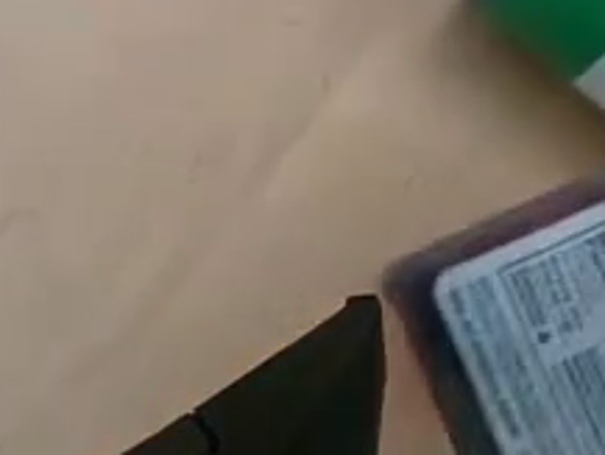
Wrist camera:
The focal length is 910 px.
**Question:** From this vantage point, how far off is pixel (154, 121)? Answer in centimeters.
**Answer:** 13.9

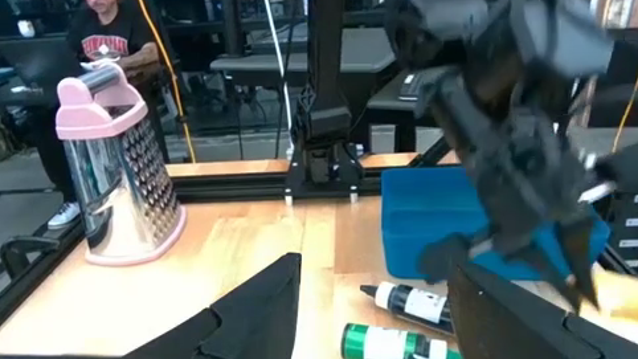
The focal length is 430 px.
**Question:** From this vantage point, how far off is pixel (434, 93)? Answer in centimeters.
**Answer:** 35.9

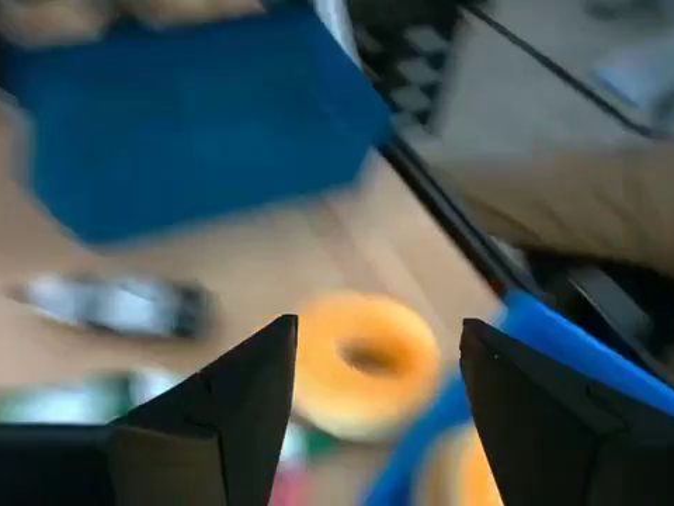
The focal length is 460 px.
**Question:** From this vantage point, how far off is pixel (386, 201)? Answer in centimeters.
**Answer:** 39.6

